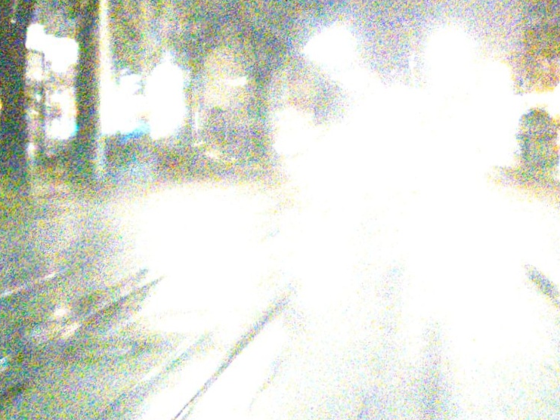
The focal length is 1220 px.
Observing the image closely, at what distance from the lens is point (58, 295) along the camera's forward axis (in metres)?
12.3

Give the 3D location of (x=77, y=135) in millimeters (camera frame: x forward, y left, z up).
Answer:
(34789, 5531, 1988)

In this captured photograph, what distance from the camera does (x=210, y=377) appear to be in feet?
26.1

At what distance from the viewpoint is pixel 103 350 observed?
8981 millimetres

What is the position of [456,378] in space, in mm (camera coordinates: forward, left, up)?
(7610, -1103, -1008)

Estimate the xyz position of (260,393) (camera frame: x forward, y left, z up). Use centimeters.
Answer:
(730, 11, -102)

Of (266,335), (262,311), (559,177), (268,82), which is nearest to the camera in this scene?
(266,335)

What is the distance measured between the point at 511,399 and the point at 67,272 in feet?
26.3

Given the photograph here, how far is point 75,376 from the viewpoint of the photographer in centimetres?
814

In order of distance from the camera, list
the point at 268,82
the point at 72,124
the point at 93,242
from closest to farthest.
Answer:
the point at 93,242 < the point at 72,124 < the point at 268,82

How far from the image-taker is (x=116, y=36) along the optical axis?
40243mm

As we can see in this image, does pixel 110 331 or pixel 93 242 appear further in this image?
pixel 93 242

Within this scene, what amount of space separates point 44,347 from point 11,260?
706 centimetres

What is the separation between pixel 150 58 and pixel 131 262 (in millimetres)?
25828

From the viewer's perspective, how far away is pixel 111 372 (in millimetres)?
8159

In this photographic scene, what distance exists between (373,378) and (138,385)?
1441 millimetres

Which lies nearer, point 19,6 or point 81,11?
point 19,6

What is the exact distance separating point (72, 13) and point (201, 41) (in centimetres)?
1032

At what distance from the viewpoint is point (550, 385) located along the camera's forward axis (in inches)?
295

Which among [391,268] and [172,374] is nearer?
[172,374]

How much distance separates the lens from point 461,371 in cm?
800

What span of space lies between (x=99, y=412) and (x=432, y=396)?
1912 millimetres

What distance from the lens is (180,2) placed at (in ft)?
154
